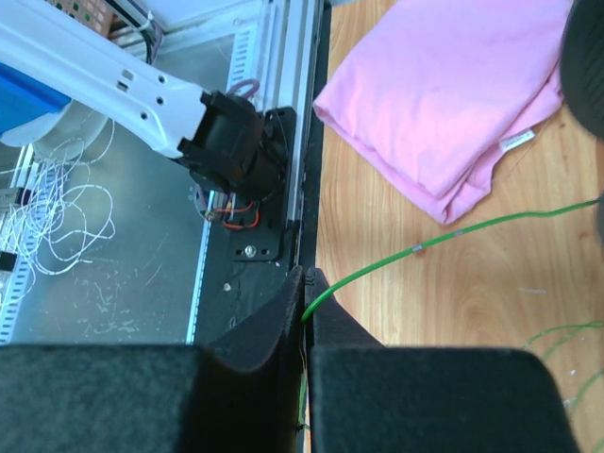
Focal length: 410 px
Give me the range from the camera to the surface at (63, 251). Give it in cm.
63.6 centimeters
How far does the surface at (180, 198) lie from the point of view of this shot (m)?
0.565 meters
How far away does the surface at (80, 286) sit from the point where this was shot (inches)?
23.6 inches
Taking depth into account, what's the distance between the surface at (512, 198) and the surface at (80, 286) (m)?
0.577 meters
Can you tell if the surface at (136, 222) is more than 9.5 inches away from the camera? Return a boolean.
true
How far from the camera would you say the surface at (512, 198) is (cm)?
37.5 centimeters
